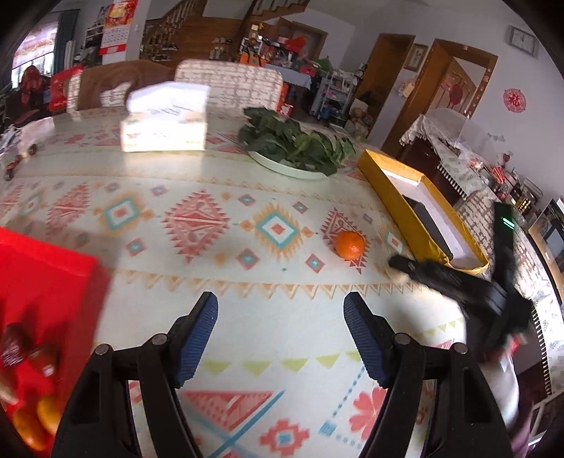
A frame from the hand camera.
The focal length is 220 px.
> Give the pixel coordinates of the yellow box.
(420, 208)
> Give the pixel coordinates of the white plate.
(282, 167)
